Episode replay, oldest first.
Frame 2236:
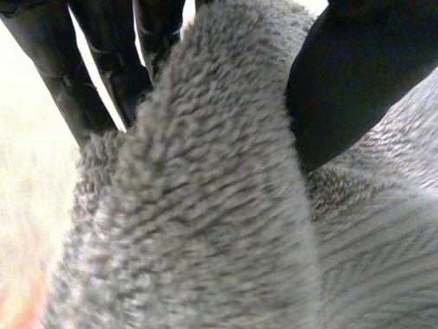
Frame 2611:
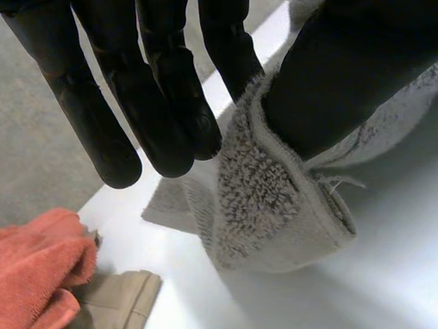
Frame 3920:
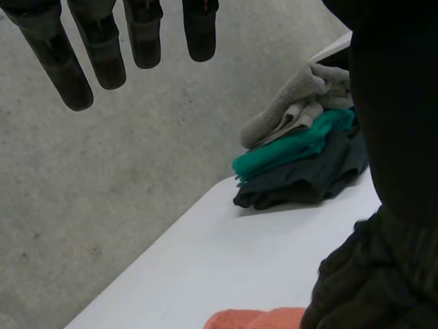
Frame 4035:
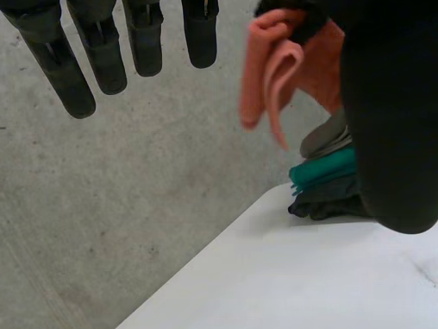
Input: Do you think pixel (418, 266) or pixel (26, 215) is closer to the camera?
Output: pixel (418, 266)
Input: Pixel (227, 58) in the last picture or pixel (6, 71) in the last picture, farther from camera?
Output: pixel (227, 58) in the last picture
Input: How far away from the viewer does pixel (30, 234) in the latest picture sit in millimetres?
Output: 578
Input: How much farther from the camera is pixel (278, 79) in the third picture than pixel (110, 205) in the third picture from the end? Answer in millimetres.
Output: 913
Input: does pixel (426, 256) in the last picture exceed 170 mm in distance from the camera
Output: Yes
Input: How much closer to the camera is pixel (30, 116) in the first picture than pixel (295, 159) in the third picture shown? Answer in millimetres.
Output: 143
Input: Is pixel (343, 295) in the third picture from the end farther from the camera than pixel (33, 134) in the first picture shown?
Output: No
